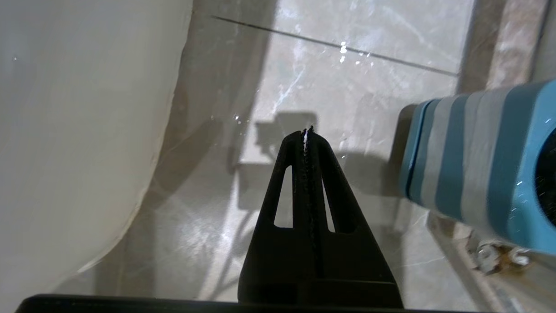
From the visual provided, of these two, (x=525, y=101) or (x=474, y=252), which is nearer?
(x=525, y=101)

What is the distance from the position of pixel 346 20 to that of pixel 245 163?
17.7 cm

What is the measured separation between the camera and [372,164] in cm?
31.6

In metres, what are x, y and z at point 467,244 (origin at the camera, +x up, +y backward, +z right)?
(-0.090, -0.301, 0.192)

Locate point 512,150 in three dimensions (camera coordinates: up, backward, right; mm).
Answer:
(3, -175, 139)

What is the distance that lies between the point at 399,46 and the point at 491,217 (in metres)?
0.195

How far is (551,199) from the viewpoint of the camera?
6.35 inches

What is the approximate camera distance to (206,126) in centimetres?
29.6

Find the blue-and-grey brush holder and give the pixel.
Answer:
(478, 155)

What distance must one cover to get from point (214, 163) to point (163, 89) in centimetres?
8.6

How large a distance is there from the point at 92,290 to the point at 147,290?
59mm

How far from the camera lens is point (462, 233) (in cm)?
30.2

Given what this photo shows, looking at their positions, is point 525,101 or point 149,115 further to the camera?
point 149,115

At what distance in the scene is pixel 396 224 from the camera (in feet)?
1.068

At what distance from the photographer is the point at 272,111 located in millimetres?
300

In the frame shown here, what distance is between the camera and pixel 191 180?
0.301 m

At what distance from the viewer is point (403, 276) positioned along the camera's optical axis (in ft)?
1.092
